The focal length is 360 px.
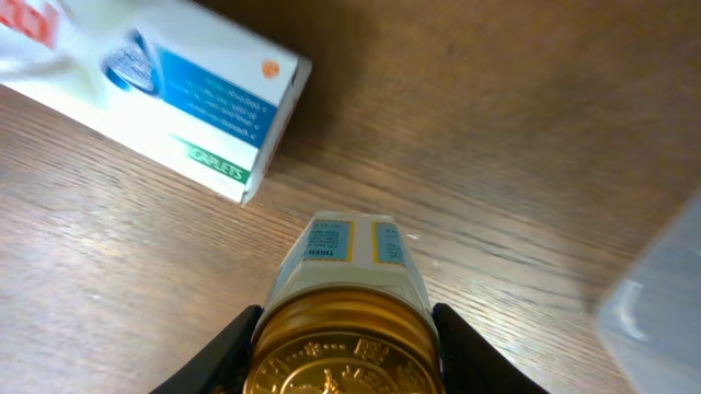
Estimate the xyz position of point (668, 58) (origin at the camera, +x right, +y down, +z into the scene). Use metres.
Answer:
(0.104, -0.046, 0.116)

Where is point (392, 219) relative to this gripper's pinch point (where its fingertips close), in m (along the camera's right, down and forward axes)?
(0.017, -0.025, 0.048)

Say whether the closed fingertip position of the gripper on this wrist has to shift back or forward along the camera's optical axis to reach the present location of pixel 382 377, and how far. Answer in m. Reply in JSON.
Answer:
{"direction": "back", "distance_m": 0.024}

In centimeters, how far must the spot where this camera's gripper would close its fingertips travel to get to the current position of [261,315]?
2.4

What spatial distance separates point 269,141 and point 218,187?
0.077 ft

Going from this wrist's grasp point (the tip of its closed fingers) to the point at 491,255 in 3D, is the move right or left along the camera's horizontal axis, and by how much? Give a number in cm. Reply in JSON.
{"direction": "right", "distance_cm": 5.9}

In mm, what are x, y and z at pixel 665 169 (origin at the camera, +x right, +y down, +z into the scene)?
(115, -11, 129)

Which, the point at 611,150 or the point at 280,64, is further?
the point at 611,150

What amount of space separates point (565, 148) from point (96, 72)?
0.156 metres

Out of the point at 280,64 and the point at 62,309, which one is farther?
the point at 62,309

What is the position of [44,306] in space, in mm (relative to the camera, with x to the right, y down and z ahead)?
(-156, 55, 178)

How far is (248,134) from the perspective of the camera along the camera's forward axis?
107 millimetres

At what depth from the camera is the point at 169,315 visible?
174 mm

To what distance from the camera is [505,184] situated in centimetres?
13.5

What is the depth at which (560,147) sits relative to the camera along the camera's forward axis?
0.129 meters

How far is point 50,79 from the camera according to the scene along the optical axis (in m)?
0.106

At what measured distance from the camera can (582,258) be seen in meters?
0.144

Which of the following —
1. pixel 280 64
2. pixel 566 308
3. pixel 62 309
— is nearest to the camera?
pixel 280 64

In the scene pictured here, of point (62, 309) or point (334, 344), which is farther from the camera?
point (62, 309)

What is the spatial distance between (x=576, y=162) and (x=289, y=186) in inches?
4.29

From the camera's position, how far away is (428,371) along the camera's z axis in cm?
7.2

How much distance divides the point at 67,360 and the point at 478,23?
257mm

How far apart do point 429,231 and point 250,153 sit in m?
0.077

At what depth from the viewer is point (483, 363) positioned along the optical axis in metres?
0.063

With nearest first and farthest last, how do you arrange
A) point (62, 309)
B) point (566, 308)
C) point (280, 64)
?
1. point (280, 64)
2. point (566, 308)
3. point (62, 309)

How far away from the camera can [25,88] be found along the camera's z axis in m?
0.108

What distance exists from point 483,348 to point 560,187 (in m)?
0.092
